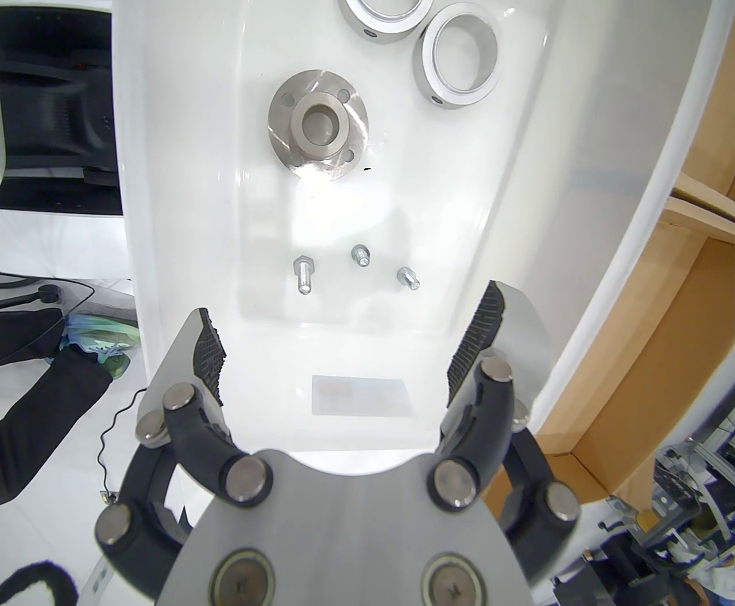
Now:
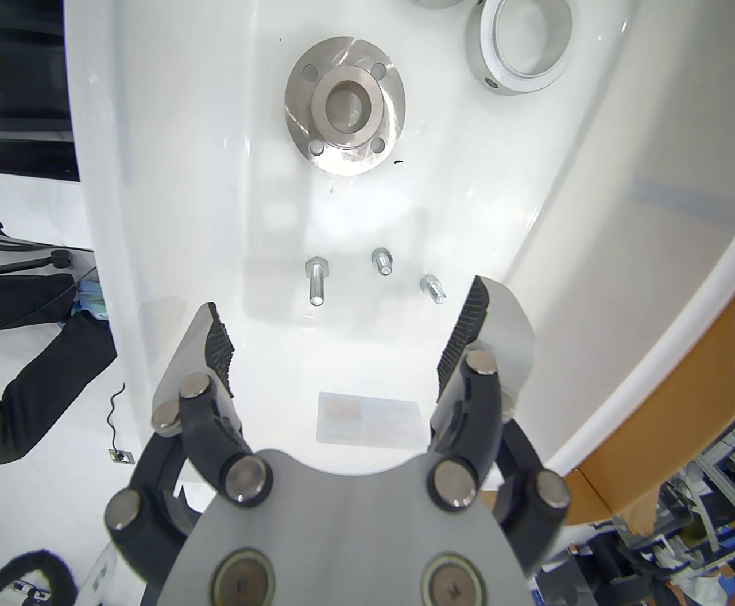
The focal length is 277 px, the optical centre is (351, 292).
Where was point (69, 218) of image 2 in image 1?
[61, 249]
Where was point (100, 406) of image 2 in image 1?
[90, 444]
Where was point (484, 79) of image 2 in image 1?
[431, 97]
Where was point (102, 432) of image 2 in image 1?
[92, 472]
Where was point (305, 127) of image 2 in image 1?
[286, 143]
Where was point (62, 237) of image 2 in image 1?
[53, 269]
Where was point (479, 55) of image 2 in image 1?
[424, 78]
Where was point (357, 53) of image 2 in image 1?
[325, 82]
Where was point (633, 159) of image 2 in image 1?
[568, 154]
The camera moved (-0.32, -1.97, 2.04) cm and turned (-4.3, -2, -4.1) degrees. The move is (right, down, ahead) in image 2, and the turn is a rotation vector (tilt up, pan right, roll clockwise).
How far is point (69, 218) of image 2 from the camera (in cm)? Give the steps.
In image 1: (61, 249)
Lens distortion: too large to triangulate
Depth by eye ≈ 45.2 cm
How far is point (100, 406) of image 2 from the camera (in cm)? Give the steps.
In image 1: (90, 444)
Lens distortion: too large to triangulate
Depth by eye ≈ 123.0 cm
